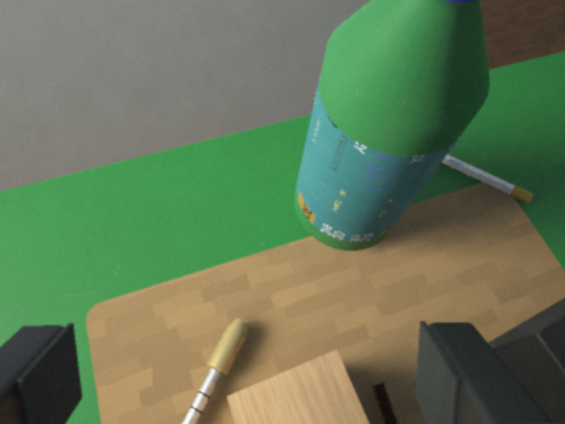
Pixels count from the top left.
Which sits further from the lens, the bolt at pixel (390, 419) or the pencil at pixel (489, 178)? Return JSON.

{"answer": "pencil"}

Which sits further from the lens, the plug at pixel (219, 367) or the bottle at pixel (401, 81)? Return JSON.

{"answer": "plug"}

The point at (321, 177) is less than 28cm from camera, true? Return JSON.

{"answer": true}

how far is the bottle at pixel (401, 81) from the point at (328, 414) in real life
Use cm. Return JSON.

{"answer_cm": 13.5}

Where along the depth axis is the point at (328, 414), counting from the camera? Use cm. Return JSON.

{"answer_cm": 18.6}

